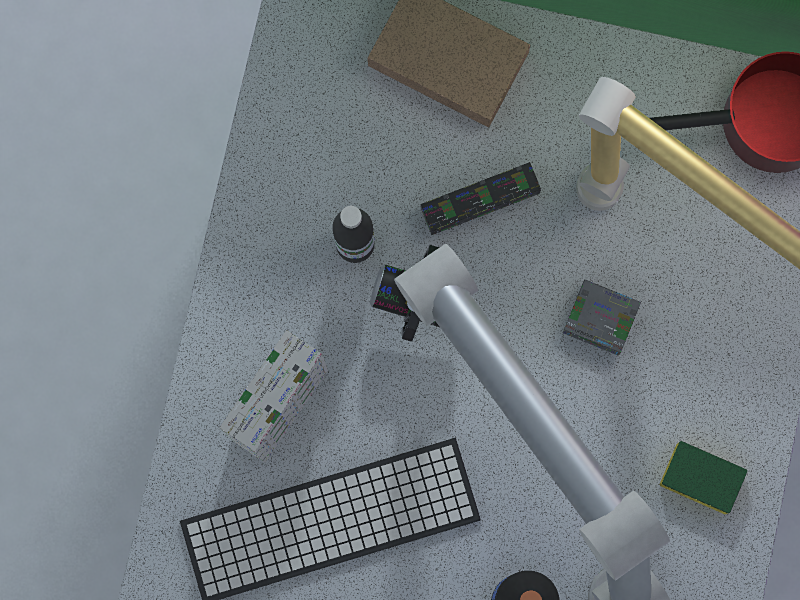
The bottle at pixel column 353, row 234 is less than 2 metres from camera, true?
No
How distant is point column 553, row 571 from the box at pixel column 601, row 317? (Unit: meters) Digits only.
0.39
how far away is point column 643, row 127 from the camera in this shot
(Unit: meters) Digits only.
2.88
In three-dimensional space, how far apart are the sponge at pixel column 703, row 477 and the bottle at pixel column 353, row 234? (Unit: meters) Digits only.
0.64
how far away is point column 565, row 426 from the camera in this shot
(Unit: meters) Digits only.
2.76
